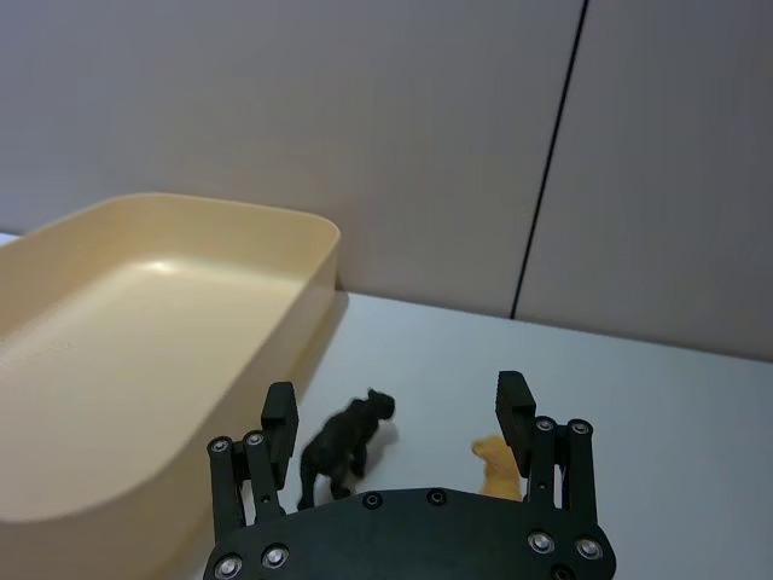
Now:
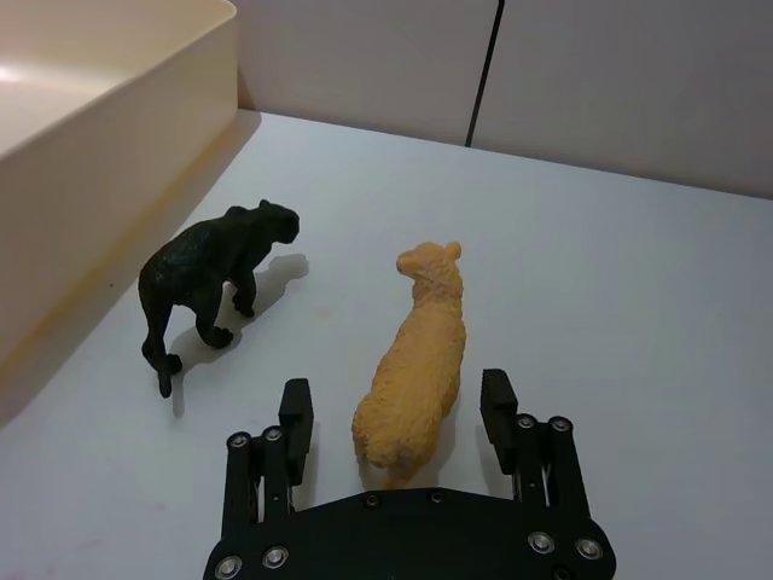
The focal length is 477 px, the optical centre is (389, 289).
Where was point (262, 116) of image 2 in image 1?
[349, 296]
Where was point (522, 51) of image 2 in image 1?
[553, 252]
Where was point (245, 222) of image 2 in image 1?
[363, 412]
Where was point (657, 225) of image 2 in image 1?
[675, 391]
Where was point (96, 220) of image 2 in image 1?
[258, 404]
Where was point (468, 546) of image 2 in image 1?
on the gripper
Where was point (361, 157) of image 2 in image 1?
[430, 333]
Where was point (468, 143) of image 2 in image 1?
[512, 315]
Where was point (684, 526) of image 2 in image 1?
out of view
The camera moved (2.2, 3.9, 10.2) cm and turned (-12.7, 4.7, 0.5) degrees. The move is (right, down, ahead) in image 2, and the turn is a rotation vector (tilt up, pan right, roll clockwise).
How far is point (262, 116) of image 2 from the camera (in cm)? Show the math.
Same point in image 1: (349, 296)
Lens distortion: small
Corrected for the turn = (349, 296) rotated by (12.7, -4.7, -0.5) degrees = (307, 189)
Parallax in y = 189 - 116 = 73 px
Pixels from centre = 189 - 289 = -100 px
Depth = (focal length * move down - pixels from centre * move ahead) / parallax = (477 * 3.9 - (-100) * 10.2) / 73 = (1860.3 - (-1020)) / 73 = 2880.3 / 73 = 39.5 cm
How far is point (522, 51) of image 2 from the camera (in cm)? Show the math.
Same point in image 1: (553, 252)
Lens distortion: small
Corrected for the turn = (553, 252) rotated by (12.7, -4.7, -0.5) degrees = (515, 143)
Parallax in y = 143 - 51 = 92 px
Pixels from centre = 143 - 289 = -146 px
Depth = (focal length * move down - pixels from centre * move ahead) / parallax = (477 * 3.9 - (-146) * 10.2) / 92 = (1860.3 - (-1489.2)) / 92 = 3349.5 / 92 = 36.4 cm
